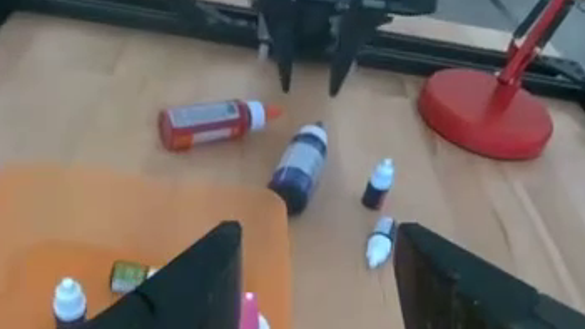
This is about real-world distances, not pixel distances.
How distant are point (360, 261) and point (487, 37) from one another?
1.713 feet

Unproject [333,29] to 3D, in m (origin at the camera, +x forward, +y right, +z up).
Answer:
(0.634, 0.047, 0.157)

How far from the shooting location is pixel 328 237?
17.21 inches

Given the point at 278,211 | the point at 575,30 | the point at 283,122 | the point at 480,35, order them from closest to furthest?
the point at 278,211 < the point at 283,122 < the point at 480,35 < the point at 575,30

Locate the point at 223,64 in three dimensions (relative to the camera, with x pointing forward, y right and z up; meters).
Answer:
(0.616, -0.079, 0.114)

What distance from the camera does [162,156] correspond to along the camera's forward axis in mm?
474

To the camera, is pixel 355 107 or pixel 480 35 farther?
pixel 480 35

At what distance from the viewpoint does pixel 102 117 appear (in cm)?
49.9

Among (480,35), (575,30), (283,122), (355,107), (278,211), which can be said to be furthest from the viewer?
(575,30)

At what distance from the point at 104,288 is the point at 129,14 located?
1.265 ft

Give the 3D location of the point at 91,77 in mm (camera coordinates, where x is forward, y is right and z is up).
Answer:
(547, -206, 89)

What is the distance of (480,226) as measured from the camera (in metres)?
0.485

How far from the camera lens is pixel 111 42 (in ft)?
1.995

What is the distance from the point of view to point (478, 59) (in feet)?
2.375

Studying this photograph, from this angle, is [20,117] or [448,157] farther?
[448,157]

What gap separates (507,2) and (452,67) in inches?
118.96

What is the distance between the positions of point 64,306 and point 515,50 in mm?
504

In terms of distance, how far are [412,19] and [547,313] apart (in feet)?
2.584

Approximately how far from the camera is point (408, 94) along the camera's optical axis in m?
0.646

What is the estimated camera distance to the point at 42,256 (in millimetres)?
368

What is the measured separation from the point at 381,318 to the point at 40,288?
23.2 centimetres

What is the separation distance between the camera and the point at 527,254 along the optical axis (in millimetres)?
468

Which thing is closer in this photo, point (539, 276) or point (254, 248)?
point (254, 248)
